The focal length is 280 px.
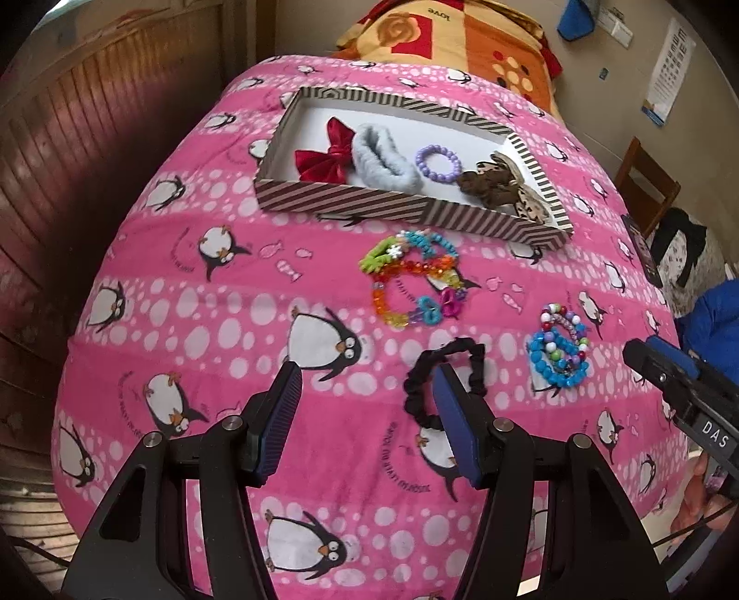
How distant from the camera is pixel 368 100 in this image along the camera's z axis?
0.328 metres

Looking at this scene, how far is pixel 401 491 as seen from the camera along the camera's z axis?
0.152m

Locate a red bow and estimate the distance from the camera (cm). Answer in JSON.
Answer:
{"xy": [323, 155], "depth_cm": 24.8}

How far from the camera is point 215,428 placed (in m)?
0.072

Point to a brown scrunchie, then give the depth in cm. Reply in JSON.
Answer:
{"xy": [489, 185], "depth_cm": 26.7}

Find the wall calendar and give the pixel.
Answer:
(667, 88)

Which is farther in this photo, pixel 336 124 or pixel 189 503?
pixel 336 124

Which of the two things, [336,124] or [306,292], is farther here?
[336,124]

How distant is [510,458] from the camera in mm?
62

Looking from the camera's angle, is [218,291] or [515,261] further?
[515,261]

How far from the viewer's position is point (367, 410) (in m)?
0.176

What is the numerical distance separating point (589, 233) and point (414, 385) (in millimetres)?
371

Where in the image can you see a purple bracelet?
(437, 162)

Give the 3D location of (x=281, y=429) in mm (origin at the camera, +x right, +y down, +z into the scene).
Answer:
(-29, 44, 89)

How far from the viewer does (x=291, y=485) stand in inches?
5.69

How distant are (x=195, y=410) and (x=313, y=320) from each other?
10.5cm

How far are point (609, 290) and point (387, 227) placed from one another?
31.1 cm

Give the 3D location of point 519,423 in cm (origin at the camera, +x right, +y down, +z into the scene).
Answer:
(11.9, 9.3, 18.3)

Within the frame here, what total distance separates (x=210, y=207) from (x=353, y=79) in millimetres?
364

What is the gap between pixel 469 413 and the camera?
0.084m

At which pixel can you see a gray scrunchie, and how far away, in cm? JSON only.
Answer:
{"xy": [383, 159], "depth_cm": 23.0}

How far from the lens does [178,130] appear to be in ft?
1.309
